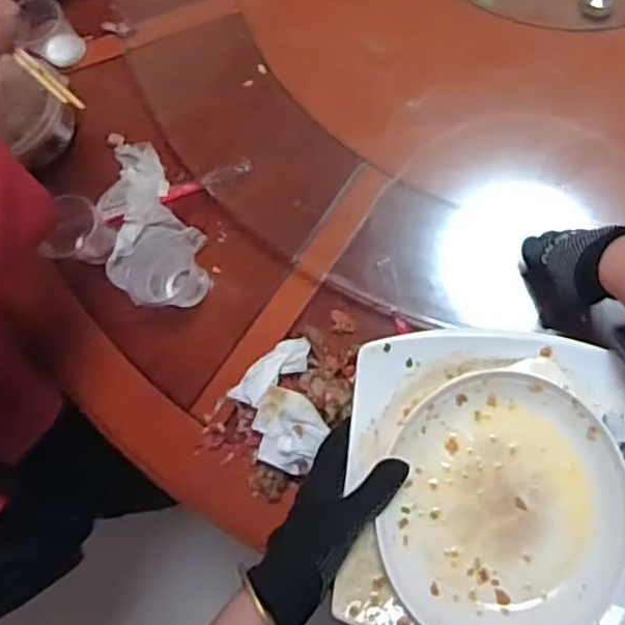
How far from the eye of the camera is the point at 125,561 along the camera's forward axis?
1618 mm

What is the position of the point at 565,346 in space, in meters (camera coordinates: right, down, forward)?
(0.212, 0.027, 0.516)

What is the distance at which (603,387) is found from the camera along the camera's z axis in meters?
0.507

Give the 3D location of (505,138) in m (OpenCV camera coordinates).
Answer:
(0.223, -0.200, 0.684)

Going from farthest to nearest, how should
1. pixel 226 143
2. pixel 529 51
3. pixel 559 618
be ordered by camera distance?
pixel 226 143 > pixel 529 51 > pixel 559 618

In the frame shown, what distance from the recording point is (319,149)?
2.402ft

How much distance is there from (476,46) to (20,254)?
1.608ft

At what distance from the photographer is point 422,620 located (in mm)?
506

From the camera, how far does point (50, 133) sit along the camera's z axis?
0.780 m

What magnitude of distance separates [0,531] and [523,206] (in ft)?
1.899

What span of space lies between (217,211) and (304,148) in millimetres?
121

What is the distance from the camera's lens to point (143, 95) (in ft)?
2.602

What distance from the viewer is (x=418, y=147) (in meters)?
0.704

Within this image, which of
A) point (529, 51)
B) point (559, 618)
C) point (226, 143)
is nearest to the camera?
point (559, 618)

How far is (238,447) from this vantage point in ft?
2.329

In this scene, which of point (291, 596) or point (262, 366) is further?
point (262, 366)

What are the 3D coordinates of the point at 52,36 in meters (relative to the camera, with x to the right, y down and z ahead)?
(-0.321, -0.355, 0.828)

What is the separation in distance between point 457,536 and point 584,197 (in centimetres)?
37.5

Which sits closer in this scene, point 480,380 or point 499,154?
point 480,380

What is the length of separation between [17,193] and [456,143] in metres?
0.428

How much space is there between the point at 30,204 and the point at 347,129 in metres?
0.329

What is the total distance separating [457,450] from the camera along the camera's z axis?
532 mm

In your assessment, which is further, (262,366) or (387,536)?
(262,366)
